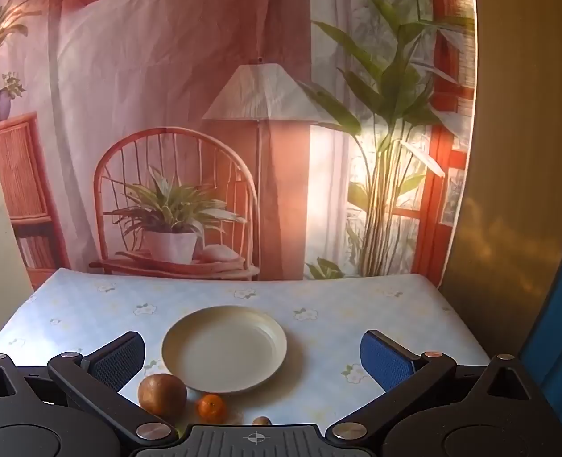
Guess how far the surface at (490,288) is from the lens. Roughly 29.0 inches
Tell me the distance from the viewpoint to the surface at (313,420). Roughly 15.2 inches
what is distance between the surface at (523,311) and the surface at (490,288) Roughly 4.7 inches
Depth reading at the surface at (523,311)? Roughly 27.1 inches
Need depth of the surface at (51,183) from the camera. Roughly 27.6 inches
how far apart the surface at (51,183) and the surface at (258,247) Roughly 22.0 inches
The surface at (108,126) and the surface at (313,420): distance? Roughly 27.7 inches
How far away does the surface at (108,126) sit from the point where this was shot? Roughly 25.8 inches
